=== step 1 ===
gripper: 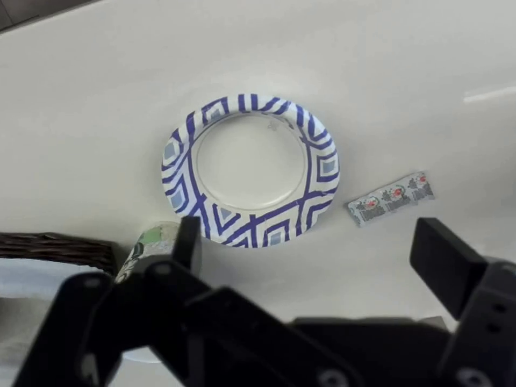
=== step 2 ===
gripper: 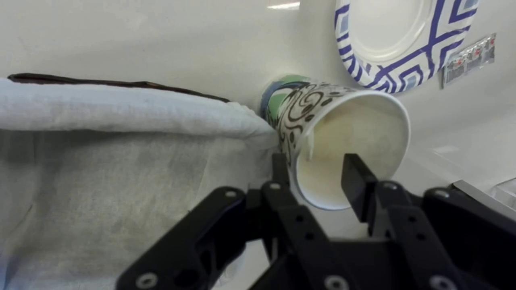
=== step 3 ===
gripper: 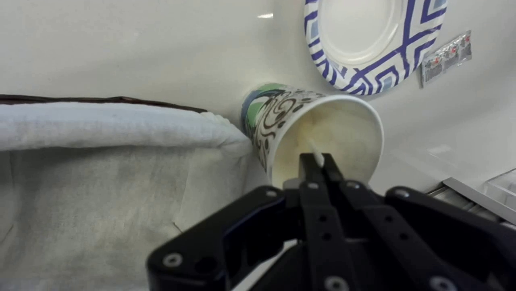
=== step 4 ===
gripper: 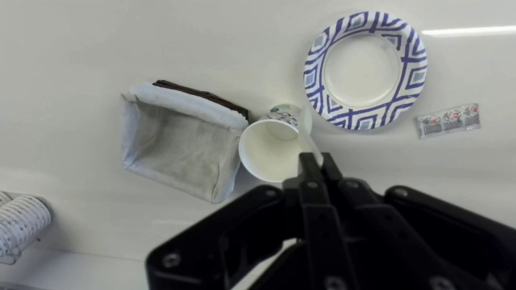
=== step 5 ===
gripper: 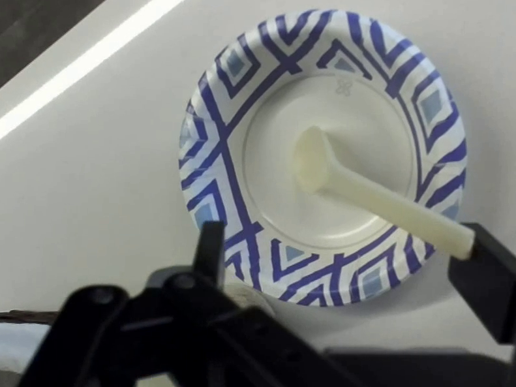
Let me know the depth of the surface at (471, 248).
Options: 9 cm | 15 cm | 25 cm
15 cm

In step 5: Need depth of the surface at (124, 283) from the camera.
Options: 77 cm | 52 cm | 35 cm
35 cm

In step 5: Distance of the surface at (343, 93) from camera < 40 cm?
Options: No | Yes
Yes

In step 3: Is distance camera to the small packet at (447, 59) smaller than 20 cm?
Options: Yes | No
No

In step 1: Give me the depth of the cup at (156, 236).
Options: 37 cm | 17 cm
37 cm

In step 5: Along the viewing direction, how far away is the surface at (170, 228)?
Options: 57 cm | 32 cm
32 cm

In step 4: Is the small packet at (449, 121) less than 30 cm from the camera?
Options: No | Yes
No

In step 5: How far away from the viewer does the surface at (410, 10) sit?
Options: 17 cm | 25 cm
25 cm

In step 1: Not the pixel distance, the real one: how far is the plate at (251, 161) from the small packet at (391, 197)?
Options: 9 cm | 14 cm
14 cm

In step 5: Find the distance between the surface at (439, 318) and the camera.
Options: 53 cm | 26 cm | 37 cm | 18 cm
26 cm

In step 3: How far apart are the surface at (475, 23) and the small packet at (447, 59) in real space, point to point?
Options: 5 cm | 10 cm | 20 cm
5 cm

